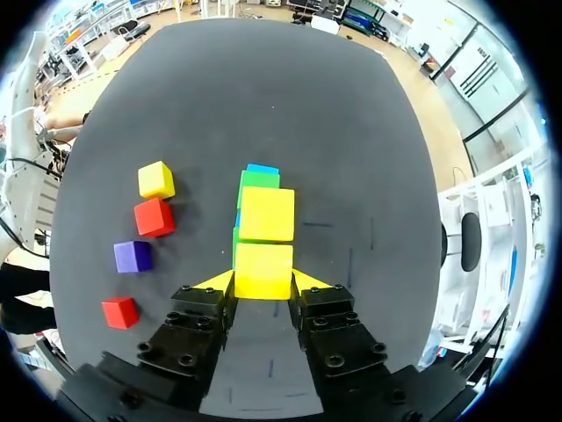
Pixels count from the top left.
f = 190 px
- Quick check: width of the yellow cube?
- About 1.2 inches.
- At what distance from the camera does the yellow cube appear?
- About 3.6 inches.
